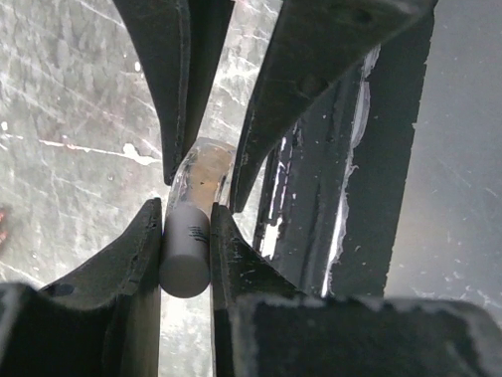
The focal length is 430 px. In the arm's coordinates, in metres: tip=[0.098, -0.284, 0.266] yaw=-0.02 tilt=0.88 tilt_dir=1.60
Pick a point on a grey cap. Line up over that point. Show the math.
Grey cap: pixel (185, 263)
Going straight down, the gripper lands at: (192, 211)
Error right in the image ≈ 0.001 m
Error up in the image ≈ -0.011 m
Image right, in the arm's axes = (cos(yaw), sin(yaw)) = (cos(-0.02), sin(-0.02)) = (1.000, -0.020)
Image up, in the arm's axes = (-sin(yaw), cos(yaw)) = (0.020, 1.000)
Move = error right * image right + error up * image up = 0.001 * (1.000, -0.020) + (-0.011) * (0.020, 1.000) = (0.001, -0.011) m
New position = tip + move = (0.098, -0.284) + (0.001, -0.011) = (0.099, -0.295) m
Distance to move = sqrt(0.001^2 + (-0.011)^2) = 0.011 m
Lined up to begin with (within 0.02 m)? 0.011 < 0.02, so yes
